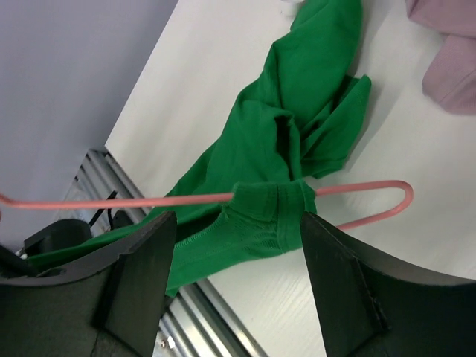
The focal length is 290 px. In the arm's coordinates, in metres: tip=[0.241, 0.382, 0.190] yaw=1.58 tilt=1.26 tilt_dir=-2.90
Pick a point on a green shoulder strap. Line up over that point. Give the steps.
Green shoulder strap: pixel (271, 212)
Spot straight below the gripper: (255, 223)
Gap right in the picture ~ 0.009 m
Gap up in the picture ~ 0.006 m
Picture right, in the arm's axes = (cos(yaw), sin(yaw)) = (cos(1.58), sin(1.58)) = (-0.009, 1.000)
Picture up, in the arm's axes = (-sin(yaw), cos(yaw)) = (-1.000, -0.009)
Move = gap right * picture right + gap up * picture up = 0.009 * (-0.009, 1.000) + 0.006 * (-1.000, -0.009) = (-0.006, 0.009) m
Target = tip + move = (0.241, 0.382) + (-0.006, 0.009) = (0.235, 0.391) m
Length of the move = sqrt((-0.006)**2 + 0.009**2) = 0.011 m
Lined up before the move (within 0.02 m)? 0.011 < 0.02, so yes
